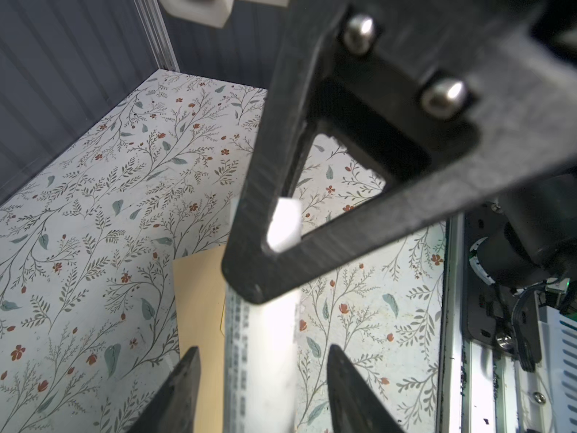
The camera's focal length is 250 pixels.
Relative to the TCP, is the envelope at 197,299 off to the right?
No.
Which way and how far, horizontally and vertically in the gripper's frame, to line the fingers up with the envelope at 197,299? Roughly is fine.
Move 0.08 m left and 0.15 m down.
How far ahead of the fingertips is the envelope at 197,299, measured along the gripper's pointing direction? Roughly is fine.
About 0.19 m along the axis.
